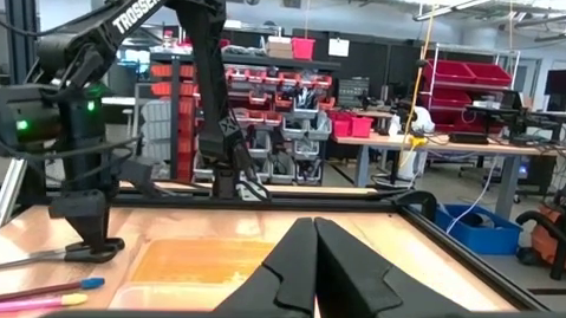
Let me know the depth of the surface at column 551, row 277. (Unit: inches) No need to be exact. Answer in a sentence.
The surface at column 551, row 277 sits 90 inches from the camera.
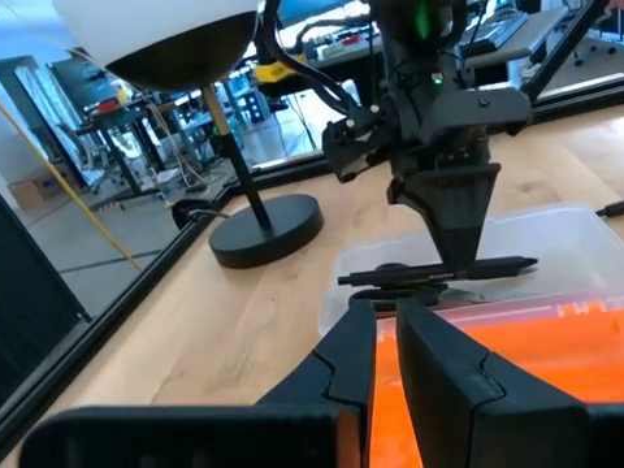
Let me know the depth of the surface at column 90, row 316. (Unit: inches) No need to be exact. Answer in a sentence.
The surface at column 90, row 316 sits 97 inches from the camera.
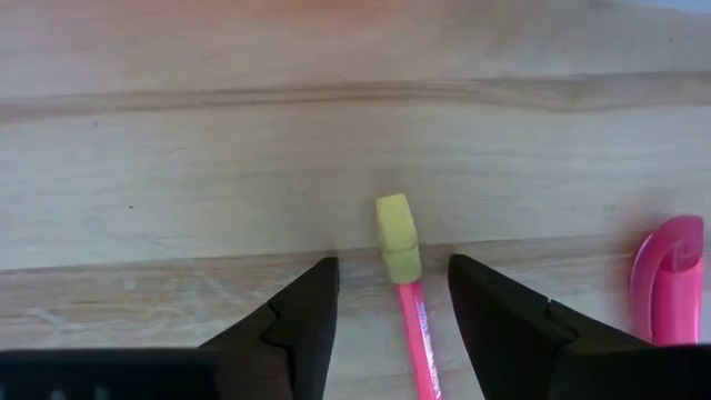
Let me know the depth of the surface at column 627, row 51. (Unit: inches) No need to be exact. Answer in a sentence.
The surface at column 627, row 51 sits 4 inches from the camera.
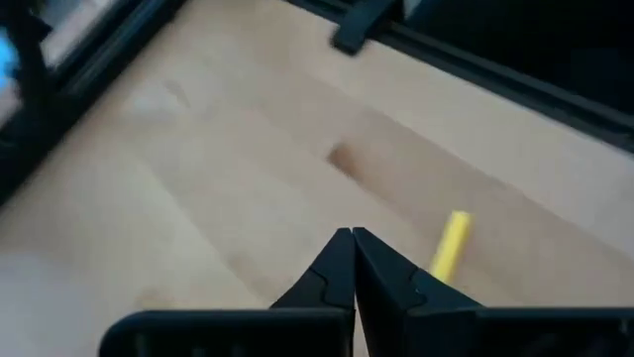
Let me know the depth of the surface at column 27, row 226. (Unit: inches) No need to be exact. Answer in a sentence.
The surface at column 27, row 226 sits 12 inches from the camera.
